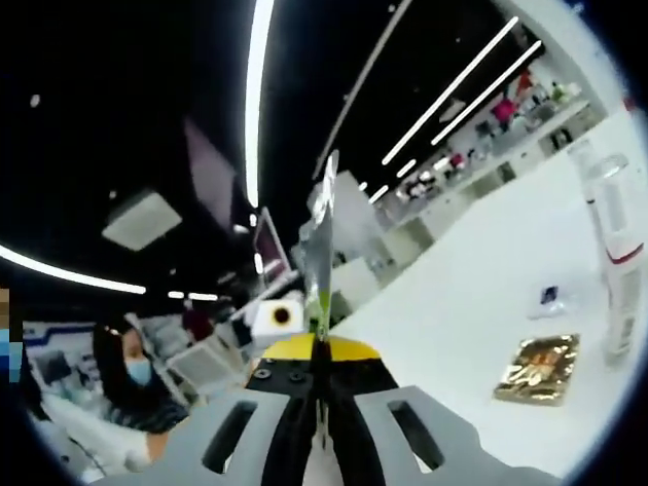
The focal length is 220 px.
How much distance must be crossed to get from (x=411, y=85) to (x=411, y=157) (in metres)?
1.925

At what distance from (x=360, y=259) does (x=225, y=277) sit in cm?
361.4

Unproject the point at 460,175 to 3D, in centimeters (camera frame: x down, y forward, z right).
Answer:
(-148.4, 396.1, 299.7)

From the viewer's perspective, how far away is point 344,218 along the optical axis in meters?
4.459

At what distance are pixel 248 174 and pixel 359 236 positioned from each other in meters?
2.447

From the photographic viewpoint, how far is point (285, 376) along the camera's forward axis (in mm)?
72

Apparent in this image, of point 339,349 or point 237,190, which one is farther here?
point 237,190

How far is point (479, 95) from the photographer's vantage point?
116.84 inches

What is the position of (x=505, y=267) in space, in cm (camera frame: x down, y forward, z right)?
(3.9, 25.0, 28.1)

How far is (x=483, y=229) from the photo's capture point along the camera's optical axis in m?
0.470

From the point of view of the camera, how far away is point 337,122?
3.139m

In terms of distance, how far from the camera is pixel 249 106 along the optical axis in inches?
70.80

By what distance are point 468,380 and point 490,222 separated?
20.18 inches

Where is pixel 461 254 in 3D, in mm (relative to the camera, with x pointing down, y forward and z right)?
(27, 446, 327)

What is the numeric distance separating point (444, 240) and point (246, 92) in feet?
6.736

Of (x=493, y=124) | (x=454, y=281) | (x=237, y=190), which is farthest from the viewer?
(x=493, y=124)

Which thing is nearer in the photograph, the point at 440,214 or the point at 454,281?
the point at 454,281

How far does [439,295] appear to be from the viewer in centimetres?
34.6

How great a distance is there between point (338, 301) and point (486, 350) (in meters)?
1.908

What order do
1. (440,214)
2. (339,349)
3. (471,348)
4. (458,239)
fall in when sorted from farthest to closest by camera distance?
1. (440,214)
2. (458,239)
3. (471,348)
4. (339,349)

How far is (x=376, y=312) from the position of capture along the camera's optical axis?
18.91 inches

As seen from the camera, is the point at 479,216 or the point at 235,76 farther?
the point at 235,76

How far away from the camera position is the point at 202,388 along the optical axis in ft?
3.573
